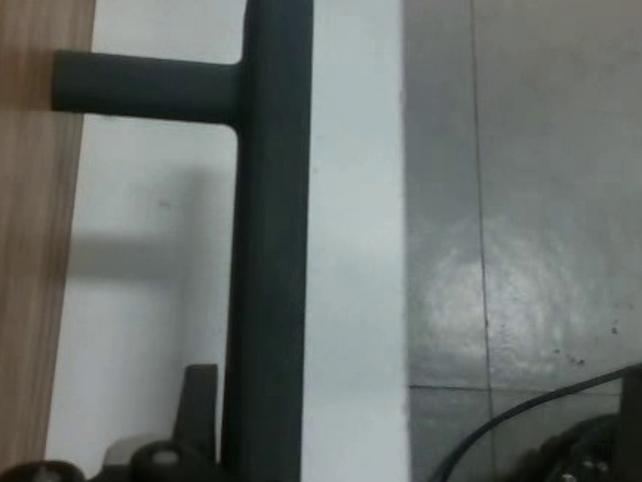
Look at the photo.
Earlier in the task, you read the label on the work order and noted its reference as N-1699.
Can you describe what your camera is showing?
A dark bar with a side arm runs in front of a white surface, with a wood-look panel on the left, grey floor tiles on the right, and some black parts and a cable along the bottom.
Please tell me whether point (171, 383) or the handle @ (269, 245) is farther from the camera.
Point (171, 383)
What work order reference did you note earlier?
N-1699
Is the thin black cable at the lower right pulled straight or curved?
The cable is curved.
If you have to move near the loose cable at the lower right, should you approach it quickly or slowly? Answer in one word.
Slowly
